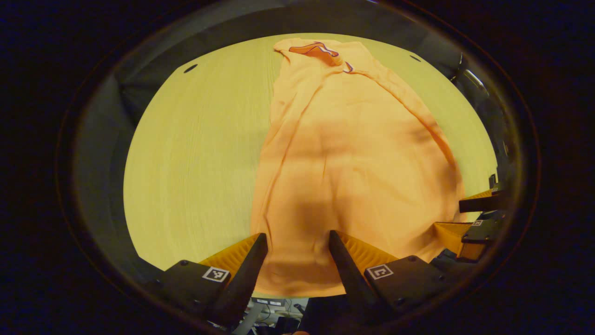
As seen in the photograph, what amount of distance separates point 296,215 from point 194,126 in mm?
205

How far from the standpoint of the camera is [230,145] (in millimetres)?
164

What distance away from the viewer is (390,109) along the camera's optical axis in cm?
16.2

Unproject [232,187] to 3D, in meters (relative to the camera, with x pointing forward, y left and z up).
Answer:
(0.152, 0.072, -0.023)

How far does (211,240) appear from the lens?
13.6cm

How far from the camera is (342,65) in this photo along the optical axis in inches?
7.36

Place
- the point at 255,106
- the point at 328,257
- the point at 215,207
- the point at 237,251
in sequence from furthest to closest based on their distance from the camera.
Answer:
1. the point at 255,106
2. the point at 215,207
3. the point at 328,257
4. the point at 237,251

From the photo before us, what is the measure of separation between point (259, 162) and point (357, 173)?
106 millimetres

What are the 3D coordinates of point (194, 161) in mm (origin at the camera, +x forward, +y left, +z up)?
(162, 139, 12)

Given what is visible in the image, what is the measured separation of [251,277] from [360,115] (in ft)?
0.708

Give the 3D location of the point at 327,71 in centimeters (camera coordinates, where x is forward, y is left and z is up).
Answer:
(18.5, -4.8, 17.8)

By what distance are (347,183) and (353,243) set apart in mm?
67

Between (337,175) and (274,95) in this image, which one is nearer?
(337,175)

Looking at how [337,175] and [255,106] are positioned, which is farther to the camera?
[255,106]

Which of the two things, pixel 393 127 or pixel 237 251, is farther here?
pixel 393 127

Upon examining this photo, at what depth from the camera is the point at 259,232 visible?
13.3 centimetres

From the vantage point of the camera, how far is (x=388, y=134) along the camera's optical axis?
0.502 feet

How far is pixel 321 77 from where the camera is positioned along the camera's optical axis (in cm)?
18.0

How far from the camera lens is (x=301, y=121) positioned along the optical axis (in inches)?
6.44

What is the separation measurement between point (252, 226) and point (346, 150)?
0.137 meters

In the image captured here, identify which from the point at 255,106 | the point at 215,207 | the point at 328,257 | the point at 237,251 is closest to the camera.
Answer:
the point at 237,251

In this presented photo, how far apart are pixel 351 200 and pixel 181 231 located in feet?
0.735

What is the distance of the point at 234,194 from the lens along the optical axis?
150 mm
